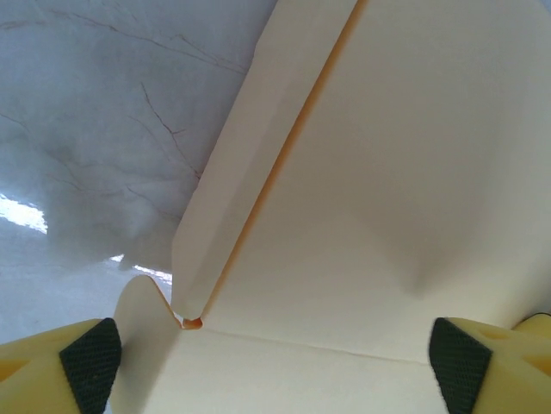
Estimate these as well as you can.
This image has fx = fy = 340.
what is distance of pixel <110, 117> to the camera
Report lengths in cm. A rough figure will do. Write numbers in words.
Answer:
Ten centimetres.
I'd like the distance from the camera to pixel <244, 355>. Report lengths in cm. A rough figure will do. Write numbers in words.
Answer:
Nine centimetres.
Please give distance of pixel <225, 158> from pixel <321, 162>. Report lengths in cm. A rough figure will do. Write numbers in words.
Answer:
Three centimetres.
